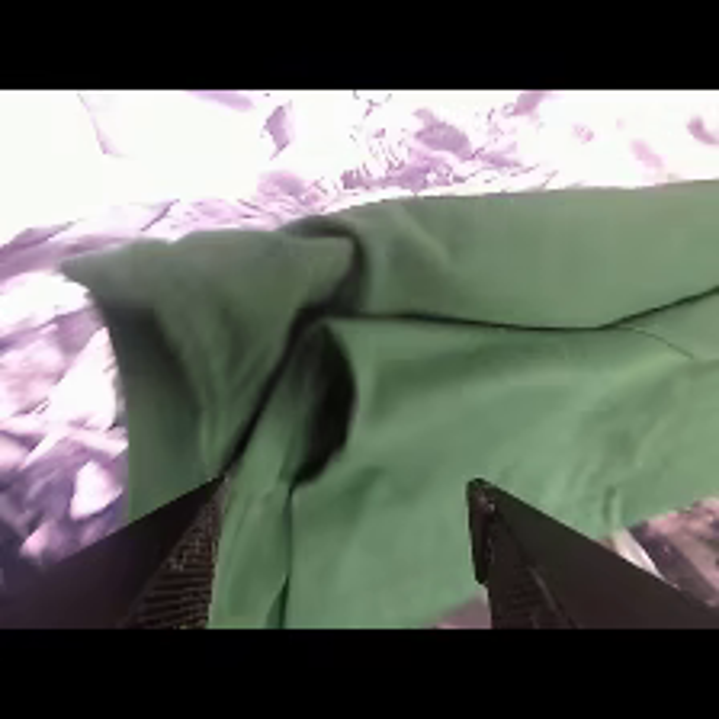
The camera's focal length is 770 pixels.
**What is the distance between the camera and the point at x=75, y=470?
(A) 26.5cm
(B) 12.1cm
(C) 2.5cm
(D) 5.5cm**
(A)

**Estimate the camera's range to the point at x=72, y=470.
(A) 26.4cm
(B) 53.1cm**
(A)

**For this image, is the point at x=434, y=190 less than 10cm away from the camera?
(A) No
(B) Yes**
(A)

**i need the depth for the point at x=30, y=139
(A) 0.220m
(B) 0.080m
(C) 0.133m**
(A)

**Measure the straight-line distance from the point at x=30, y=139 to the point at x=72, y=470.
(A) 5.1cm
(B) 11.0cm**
(B)

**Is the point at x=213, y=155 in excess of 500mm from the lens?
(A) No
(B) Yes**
(A)

